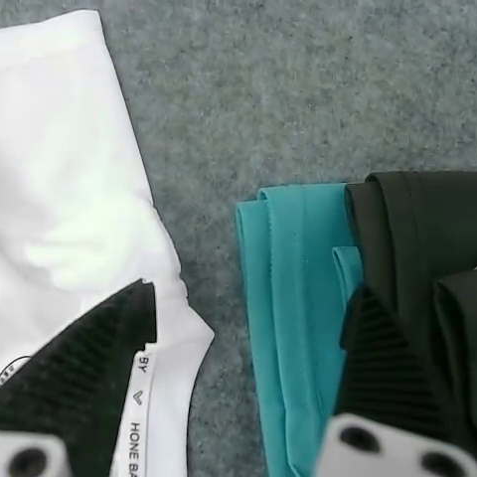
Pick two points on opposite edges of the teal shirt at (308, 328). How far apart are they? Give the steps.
Actual size ≈ 10.0 cm
Edges: (292, 185), (321, 438)
Apparent size = √((321 - 292)² + (438 - 185)²) = 255 px
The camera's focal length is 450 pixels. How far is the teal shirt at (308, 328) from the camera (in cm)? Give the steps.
Distance from the camera = focal length × actual size / apparent size = 450 × 10.0 / 255 = 17.6 cm
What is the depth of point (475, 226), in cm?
17.8
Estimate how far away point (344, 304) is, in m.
0.18
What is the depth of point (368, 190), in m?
0.18
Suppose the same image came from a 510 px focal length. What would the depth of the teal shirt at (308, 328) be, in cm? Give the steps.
Distance from the camera = focal length × actual size / apparent size = 510 × 10.0 / 255 = 20.0 cm
